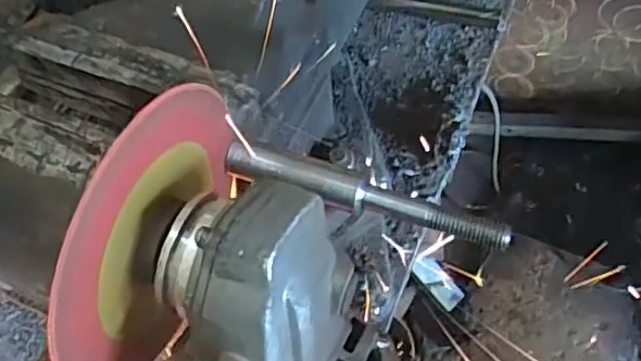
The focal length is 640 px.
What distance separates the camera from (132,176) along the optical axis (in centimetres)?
18.2

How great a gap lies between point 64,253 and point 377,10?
1.468ft

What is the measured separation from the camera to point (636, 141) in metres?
1.390

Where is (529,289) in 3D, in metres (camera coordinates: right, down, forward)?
(0.436, 0.228, 1.340)

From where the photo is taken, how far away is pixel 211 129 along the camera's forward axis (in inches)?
8.90

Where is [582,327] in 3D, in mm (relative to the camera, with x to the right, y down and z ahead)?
(531, 298, 1299)

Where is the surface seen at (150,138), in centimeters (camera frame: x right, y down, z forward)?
(-4.9, -1.2, 18.5)

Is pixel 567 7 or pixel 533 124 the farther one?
pixel 533 124

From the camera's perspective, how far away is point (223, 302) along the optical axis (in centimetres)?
18.1

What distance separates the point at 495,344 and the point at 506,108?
53.5cm

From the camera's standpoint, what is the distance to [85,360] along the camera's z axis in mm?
186

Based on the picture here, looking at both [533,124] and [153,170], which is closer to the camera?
[153,170]

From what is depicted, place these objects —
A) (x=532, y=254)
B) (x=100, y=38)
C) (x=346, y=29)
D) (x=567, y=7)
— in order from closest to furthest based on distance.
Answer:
(x=100, y=38) → (x=346, y=29) → (x=567, y=7) → (x=532, y=254)

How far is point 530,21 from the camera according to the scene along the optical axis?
131.0 centimetres

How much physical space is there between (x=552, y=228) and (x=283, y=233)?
4.206ft

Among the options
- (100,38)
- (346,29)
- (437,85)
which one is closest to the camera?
(100,38)

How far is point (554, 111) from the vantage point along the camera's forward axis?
4.725 feet

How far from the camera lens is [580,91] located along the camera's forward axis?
4.566ft

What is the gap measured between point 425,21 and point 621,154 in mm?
1035

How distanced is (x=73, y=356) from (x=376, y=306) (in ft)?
0.828

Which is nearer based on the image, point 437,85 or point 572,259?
point 437,85

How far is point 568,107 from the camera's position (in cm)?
142.4

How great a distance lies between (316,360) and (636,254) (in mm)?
1341
